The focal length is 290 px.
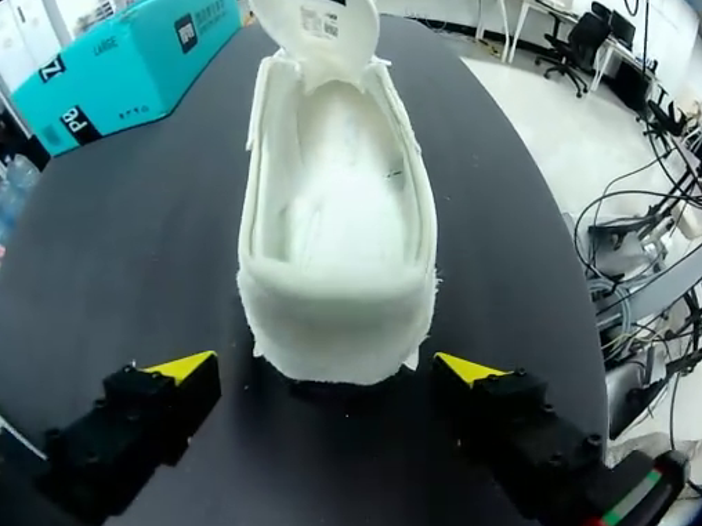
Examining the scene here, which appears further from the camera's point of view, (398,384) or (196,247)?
(196,247)

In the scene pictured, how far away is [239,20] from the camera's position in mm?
437

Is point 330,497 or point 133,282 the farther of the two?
point 133,282

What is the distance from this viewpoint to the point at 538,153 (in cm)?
138.4

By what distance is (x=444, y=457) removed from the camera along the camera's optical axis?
0.134m

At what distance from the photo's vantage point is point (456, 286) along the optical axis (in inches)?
7.18

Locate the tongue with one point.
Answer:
(315,0)

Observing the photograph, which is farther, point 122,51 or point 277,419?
point 122,51

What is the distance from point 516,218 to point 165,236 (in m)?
0.284

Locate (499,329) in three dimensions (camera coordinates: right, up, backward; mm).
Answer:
(98, -43, -170)

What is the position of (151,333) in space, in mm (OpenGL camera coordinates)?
(-136, -50, -162)

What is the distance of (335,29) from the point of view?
106mm

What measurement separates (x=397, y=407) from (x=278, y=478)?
8.0 centimetres

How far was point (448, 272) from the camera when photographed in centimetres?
18.7

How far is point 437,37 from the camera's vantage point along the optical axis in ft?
1.308

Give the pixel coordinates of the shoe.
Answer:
[337, 236]

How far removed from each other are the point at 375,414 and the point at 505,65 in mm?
3016

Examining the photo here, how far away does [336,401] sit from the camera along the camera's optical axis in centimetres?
15.0

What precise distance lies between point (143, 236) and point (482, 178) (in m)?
0.295
